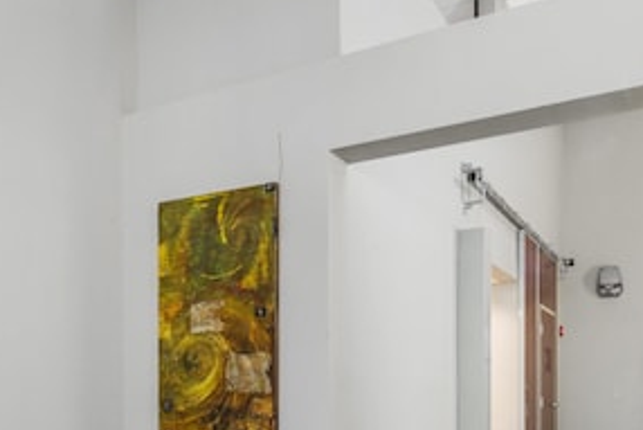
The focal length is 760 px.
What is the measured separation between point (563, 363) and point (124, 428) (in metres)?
6.90

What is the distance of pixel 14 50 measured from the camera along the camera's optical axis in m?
3.87

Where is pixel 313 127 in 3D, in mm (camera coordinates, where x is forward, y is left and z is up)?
(3830, 45, 414)

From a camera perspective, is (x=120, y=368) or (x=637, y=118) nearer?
(x=120, y=368)

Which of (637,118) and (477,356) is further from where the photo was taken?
(637,118)

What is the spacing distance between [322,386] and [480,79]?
1.54 metres

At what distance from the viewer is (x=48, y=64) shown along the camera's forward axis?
13.3 ft

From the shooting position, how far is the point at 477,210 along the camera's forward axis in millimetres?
6334

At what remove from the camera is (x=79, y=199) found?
13.5 ft

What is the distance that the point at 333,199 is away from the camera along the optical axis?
3789 millimetres

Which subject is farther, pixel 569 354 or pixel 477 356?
pixel 569 354

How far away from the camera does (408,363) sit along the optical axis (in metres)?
4.74

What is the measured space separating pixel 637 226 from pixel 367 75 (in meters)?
6.96

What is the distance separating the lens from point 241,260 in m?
3.88

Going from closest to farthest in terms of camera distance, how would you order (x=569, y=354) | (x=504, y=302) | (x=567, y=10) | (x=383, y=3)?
(x=567, y=10) < (x=383, y=3) < (x=504, y=302) < (x=569, y=354)

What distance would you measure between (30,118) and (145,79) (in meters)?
0.91

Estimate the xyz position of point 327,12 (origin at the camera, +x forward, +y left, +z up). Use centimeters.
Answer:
(409, -2, 101)

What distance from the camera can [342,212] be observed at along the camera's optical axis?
3.88 meters

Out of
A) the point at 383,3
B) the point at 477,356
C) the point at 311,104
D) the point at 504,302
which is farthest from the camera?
the point at 504,302

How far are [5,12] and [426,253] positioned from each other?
2.92m

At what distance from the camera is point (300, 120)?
3.88 m

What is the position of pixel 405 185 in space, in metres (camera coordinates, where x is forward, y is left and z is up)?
(4.95, -0.53, 0.17)

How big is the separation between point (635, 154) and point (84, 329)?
7838 millimetres
